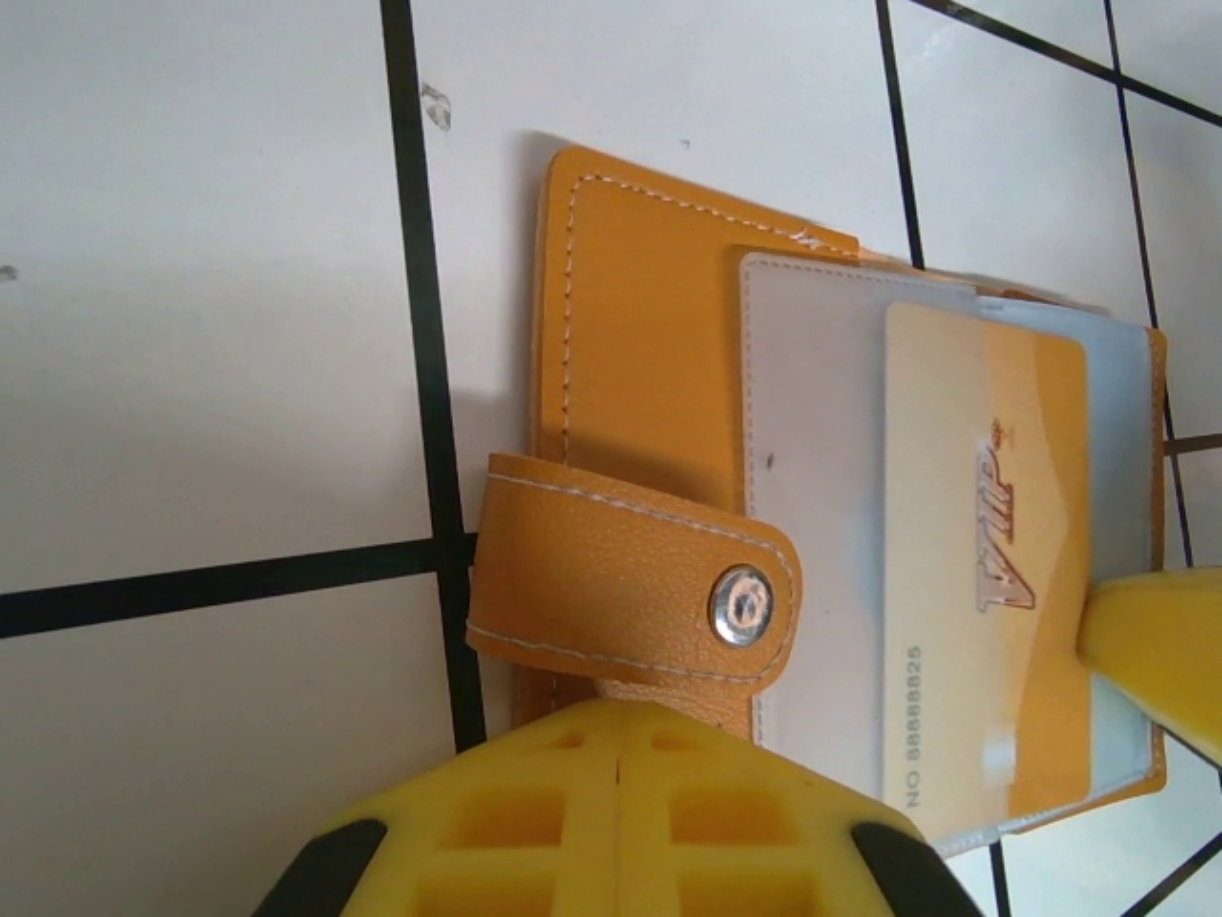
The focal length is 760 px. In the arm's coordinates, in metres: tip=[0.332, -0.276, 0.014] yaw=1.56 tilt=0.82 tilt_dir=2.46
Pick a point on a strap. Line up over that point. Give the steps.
Strap: pixel (596, 577)
Going straight down, the gripper lands at: (593, 730)
Error right in the image ~ -0.012 m
Error up in the image ~ 0.019 m
Image right, in the arm's axes = (cos(yaw), sin(yaw)) = (cos(1.56), sin(1.56)) = (0.011, 1.000)
Image up, in the arm's axes = (-sin(yaw), cos(yaw)) = (-1.000, 0.011)
Move = error right * image right + error up * image up = -0.012 * (0.011, 1.000) + 0.019 * (-1.000, 0.011) = (-0.019, -0.012) m
Goal = tip + move = (0.332, -0.276) + (-0.019, -0.012) = (0.313, -0.288) m
Distance to move = sqrt((-0.019)**2 + (-0.012)**2) = 0.022 m
Already lined up (within 0.02 m)? 0.022 >= 0.02, so no
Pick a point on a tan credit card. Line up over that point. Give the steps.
Tan credit card: pixel (986, 682)
Going straight down, the gripper lands at: (593, 730)
Error right in the image ~ 0.071 m
Error up in the image ~ 0.002 m
Image right, in the arm's axes = (cos(yaw), sin(yaw)) = (cos(1.56), sin(1.56)) = (0.011, 1.000)
Image up, in the arm's axes = (-sin(yaw), cos(yaw)) = (-1.000, 0.011)
Move = error right * image right + error up * image up = 0.071 * (0.011, 1.000) + 0.002 * (-1.000, 0.011) = (-0.001, 0.071) m
Goal = tip + move = (0.332, -0.276) + (-0.001, 0.071) = (0.331, -0.205) m
Distance to move = sqrt((-0.001)**2 + 0.071**2) = 0.071 m
Already lined up (within 0.02 m)? 0.071 >= 0.02, so no
